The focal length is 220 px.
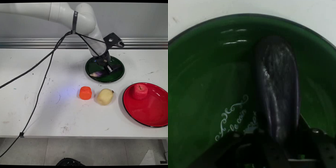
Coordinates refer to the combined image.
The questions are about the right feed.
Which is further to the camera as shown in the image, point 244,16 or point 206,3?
point 206,3

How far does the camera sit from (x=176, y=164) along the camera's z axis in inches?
8.52

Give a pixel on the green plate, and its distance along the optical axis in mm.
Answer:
(180, 105), 226 mm

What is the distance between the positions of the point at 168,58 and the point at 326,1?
0.177 m

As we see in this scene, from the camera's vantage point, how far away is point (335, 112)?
8.82 inches

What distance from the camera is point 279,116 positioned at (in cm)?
15.9

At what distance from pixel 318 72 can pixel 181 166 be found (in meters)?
0.164

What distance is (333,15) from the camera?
24.4cm

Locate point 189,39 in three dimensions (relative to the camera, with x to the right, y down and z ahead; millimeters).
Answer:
(-60, -43, 215)

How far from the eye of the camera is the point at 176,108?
22.5 cm

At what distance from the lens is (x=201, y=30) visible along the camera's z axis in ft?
0.701

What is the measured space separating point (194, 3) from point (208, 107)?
4.58 inches

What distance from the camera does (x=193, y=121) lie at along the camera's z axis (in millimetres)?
223

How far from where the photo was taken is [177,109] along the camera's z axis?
8.85 inches

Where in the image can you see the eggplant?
(278,91)

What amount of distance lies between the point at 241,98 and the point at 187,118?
0.058 metres

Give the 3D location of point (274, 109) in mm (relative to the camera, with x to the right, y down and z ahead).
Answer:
(16, 18, 159)
